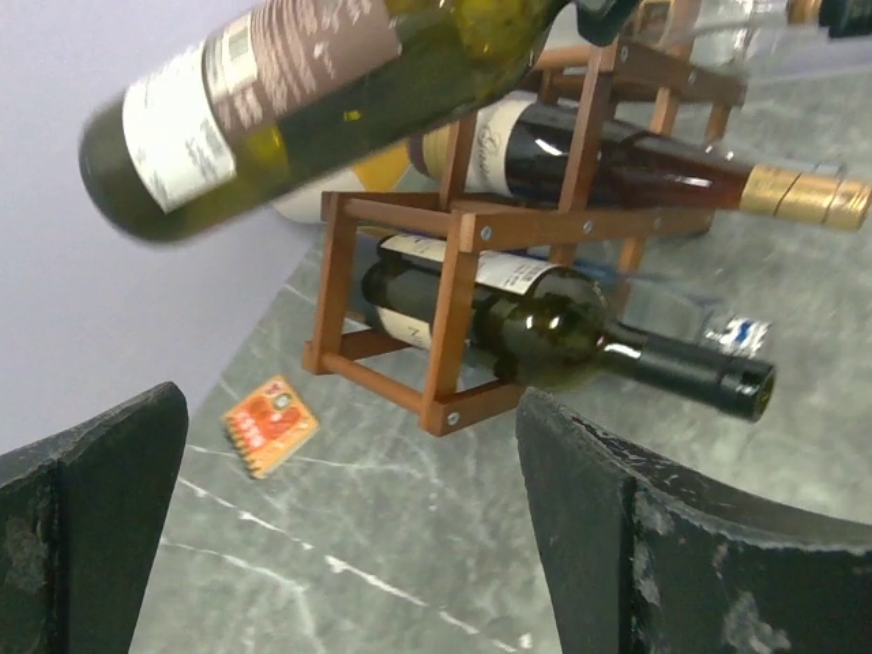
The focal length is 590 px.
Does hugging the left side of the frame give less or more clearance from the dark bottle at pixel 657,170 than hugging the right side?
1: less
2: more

2

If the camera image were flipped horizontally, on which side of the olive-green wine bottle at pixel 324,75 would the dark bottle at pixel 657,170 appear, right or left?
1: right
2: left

2

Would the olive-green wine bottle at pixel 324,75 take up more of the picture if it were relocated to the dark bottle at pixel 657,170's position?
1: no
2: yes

1

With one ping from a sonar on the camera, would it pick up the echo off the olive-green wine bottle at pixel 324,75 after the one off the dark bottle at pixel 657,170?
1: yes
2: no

2

